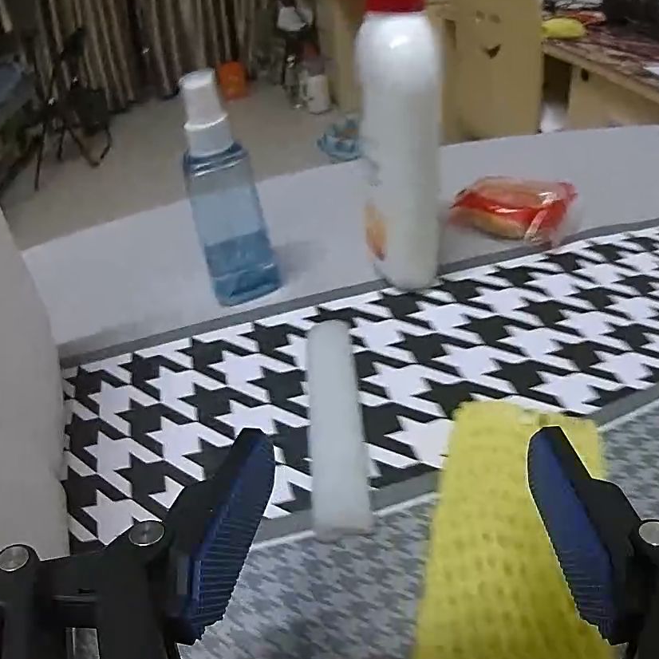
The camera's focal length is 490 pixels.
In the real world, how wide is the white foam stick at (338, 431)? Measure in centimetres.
The true width of the white foam stick at (338, 431) is 2.4 cm.
